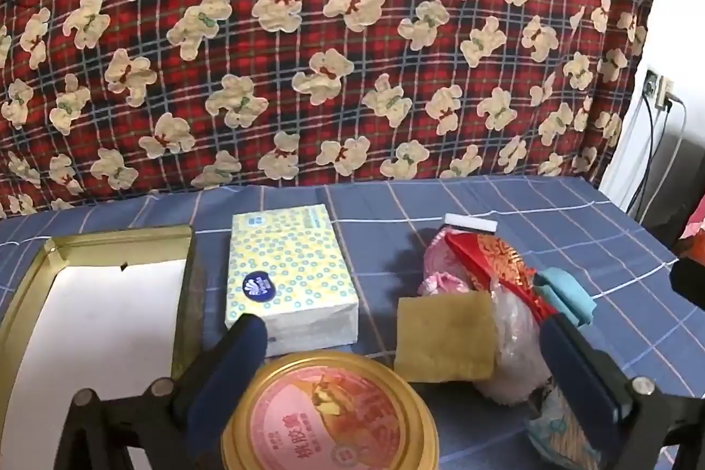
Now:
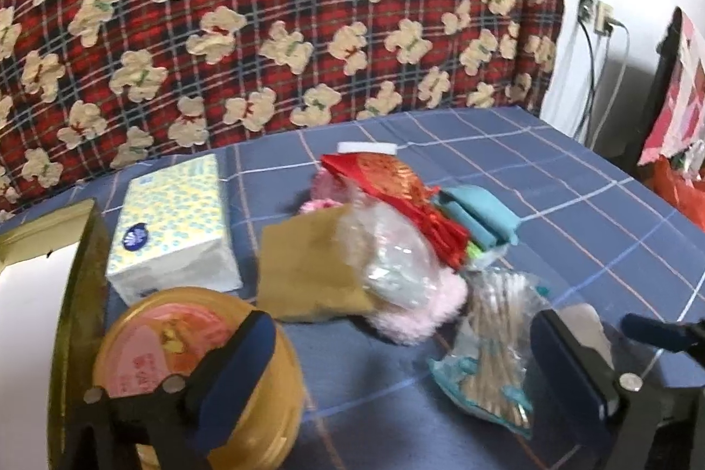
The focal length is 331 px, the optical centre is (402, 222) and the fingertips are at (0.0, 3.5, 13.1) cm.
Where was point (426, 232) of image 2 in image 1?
[535, 318]
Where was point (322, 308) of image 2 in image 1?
[457, 379]
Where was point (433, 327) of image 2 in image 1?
[530, 393]
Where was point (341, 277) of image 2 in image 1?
[481, 356]
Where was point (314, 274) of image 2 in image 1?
[454, 351]
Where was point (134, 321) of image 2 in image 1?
[279, 379]
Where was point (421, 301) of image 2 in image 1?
[531, 376]
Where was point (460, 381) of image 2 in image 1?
[549, 437]
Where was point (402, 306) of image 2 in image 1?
[515, 378]
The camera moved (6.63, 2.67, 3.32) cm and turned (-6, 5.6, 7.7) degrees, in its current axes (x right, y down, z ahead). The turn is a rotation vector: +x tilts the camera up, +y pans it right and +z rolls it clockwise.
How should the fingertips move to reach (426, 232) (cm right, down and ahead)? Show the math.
Same point in image 1: (535, 318)
Lens distortion: too large to triangulate
Depth by eye ≈ 21.5 cm
Right of the camera = (x − centre x) × depth / focal length = (426 − 402) × 21.5 / 331 = 1.6 cm
Down from the camera = (y − centre y) × depth / focal length = (232 − 222) × 21.5 / 331 = 0.6 cm
Offset = (right, down, depth) − fingertips = (1.6, 0.6, 21.5) − (0.0, 3.5, 13.1) = (1.6, -2.9, 8.4) cm
Between the fingers? no
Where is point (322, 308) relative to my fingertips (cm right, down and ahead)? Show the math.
Same point in image 1: (457, 379)
Lens distortion: too large to triangulate
Depth by eye ≈ 16.1 cm
Right of the camera ≈ -4.0 cm
Down from the camera ≈ 4.4 cm
Offset = (right, down, depth) − fingertips = (-4.0, 4.4, 16.1) − (0.0, 3.5, 13.1) = (-4.0, 0.9, 3.0) cm
Between the fingers? no
